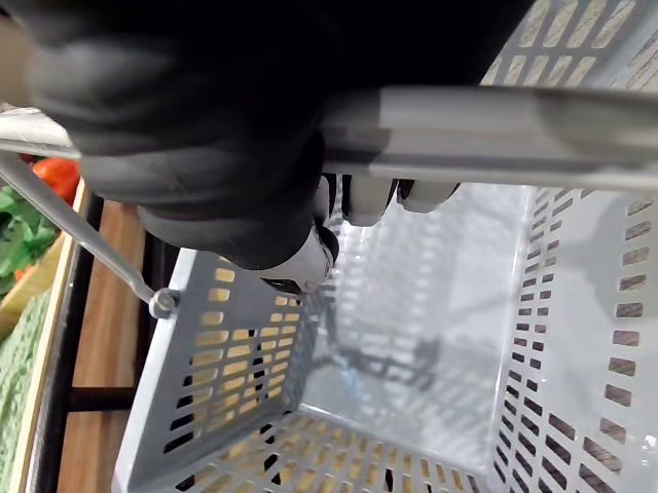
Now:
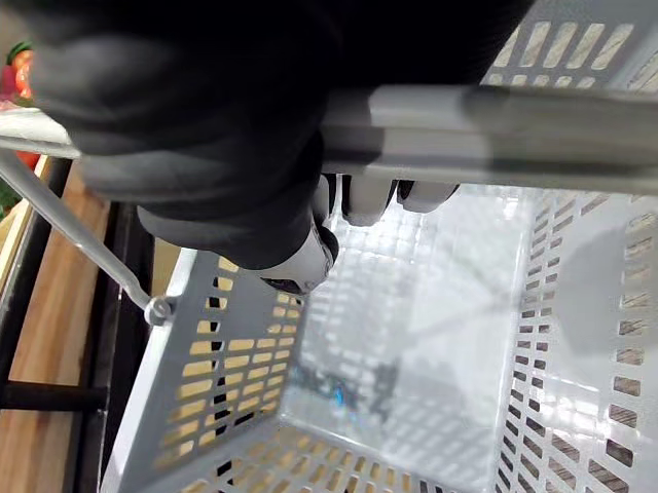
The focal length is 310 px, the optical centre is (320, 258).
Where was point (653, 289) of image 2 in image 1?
[648, 273]
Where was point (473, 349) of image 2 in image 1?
[485, 331]
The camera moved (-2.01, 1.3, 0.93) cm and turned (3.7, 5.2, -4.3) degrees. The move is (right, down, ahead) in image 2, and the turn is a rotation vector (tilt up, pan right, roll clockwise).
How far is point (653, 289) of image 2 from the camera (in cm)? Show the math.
Match in image 1: (648, 273)
Lens distortion: too large to triangulate
Depth by eye: about 14.2 cm
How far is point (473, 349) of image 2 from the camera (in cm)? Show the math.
Match in image 1: (485, 331)
Lens distortion: small
Without the rotation = (485, 331) rotated by (-3.7, -5.2, 4.3) degrees = (447, 360)
Parallax in x = 447 - 473 = -26 px
Pixels from centre = 447 - 320 = 127 px
Depth = (focal length * move right - pixels from centre * move ahead) / parallax = (310 * (-2.01) - 127 * 0.93) / (-26) = (-623.1 - 118.11) / (-26) = -741.21 / (-26) = 28.5 cm
